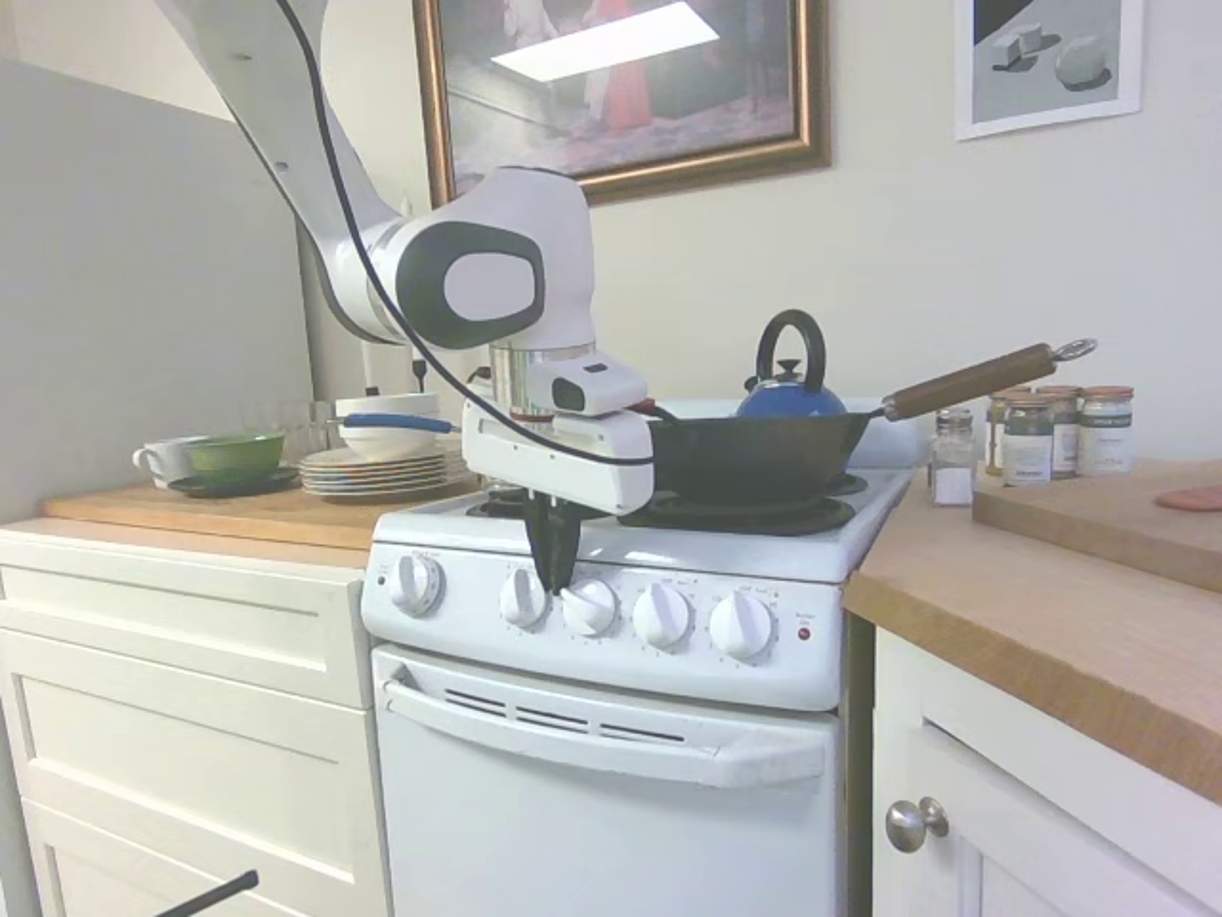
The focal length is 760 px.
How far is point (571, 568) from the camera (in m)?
0.67
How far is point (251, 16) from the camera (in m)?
0.41
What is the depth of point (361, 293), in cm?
53.9
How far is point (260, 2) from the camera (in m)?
0.41
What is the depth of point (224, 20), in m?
0.41
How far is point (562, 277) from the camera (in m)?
0.56
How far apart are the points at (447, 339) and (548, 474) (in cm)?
15.6
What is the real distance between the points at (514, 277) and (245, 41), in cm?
20.2
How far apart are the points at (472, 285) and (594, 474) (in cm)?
17.1
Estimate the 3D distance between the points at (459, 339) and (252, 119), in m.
0.20
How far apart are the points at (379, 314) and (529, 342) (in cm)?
11.0
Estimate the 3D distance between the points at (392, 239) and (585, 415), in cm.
17.9
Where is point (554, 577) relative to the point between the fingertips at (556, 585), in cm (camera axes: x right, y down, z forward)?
0.0, -1.0, -1.8
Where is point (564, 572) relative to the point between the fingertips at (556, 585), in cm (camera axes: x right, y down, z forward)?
0.8, -1.4, -1.4
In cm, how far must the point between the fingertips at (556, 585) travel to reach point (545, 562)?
2.8
